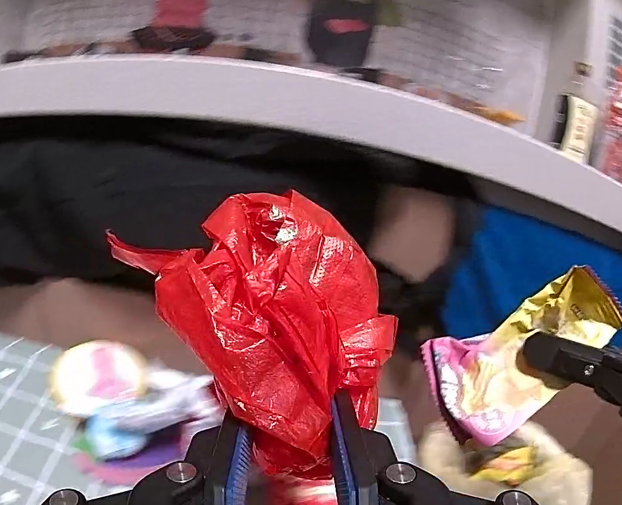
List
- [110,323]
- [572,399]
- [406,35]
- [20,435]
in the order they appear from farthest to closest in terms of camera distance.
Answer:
[406,35], [572,399], [110,323], [20,435]

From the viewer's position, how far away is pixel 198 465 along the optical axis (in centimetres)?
7.5

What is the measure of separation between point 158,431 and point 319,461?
0.235m

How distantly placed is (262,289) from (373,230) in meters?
0.273

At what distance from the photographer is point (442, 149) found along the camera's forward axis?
325 mm

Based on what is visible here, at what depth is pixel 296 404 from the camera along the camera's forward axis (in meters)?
0.095

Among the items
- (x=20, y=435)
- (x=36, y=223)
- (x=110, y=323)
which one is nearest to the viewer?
(x=20, y=435)

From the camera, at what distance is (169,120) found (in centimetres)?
31.5

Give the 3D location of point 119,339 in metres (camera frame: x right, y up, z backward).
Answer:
(-0.221, -0.096, -0.400)

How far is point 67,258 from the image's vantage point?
0.355m

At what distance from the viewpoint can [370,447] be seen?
0.085m

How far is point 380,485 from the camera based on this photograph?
71 mm

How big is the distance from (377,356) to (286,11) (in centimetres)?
88.9

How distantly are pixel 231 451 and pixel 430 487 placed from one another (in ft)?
0.155

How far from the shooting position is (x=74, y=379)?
0.335m

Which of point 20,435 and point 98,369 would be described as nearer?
point 20,435

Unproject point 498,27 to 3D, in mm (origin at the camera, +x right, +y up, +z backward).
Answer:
(483, 591, -793)

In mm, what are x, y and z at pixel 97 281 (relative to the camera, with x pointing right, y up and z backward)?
(-231, -27, -376)

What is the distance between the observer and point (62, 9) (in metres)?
0.711

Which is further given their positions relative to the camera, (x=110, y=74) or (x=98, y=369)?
(x=98, y=369)

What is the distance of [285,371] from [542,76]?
43.39 inches

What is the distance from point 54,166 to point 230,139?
17.9 cm

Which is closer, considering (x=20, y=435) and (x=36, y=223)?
(x=20, y=435)
